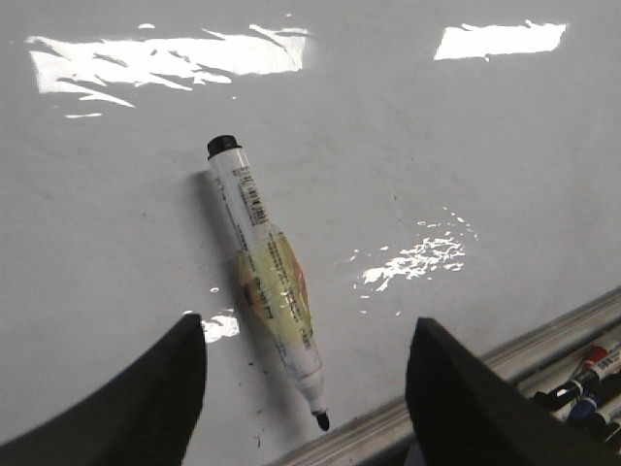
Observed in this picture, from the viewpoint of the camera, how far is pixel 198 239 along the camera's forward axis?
205 mm

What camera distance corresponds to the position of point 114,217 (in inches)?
7.55

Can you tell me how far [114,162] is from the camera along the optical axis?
0.195m

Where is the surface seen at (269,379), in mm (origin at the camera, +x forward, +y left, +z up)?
(211, 18, -73)

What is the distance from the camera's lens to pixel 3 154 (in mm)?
178

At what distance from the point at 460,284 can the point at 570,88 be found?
185 mm

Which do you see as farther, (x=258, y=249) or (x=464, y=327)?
(x=464, y=327)

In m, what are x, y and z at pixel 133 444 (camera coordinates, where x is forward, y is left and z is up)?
(0.069, 0.025, -0.033)

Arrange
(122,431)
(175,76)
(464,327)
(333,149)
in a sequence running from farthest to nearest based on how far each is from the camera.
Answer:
1. (464,327)
2. (333,149)
3. (175,76)
4. (122,431)

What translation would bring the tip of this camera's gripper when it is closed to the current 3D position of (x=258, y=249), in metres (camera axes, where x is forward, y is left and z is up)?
(0.077, 0.021, 0.019)

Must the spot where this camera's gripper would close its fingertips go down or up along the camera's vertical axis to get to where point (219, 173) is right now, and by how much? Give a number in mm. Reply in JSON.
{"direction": "up", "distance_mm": 50}

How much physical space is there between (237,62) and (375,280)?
126 millimetres

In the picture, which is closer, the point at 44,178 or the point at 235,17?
the point at 44,178

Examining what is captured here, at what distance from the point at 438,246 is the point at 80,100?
190 mm

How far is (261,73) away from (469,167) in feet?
0.450

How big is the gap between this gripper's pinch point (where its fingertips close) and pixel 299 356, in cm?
8.3

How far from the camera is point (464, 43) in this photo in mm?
302

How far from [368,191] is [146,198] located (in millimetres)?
111

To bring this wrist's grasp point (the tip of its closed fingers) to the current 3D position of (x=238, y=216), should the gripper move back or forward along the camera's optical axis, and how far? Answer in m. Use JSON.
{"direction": "forward", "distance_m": 0.078}

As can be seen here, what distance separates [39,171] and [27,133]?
15mm

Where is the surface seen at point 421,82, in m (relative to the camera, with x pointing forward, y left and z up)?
(0.279, -0.064, 0.076)

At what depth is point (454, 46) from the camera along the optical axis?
29.7 cm

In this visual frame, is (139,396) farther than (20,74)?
No

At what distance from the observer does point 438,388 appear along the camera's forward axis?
95 millimetres

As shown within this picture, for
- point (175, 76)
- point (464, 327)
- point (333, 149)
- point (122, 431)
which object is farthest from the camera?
point (464, 327)

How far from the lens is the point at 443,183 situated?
276mm

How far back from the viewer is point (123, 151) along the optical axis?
0.197m
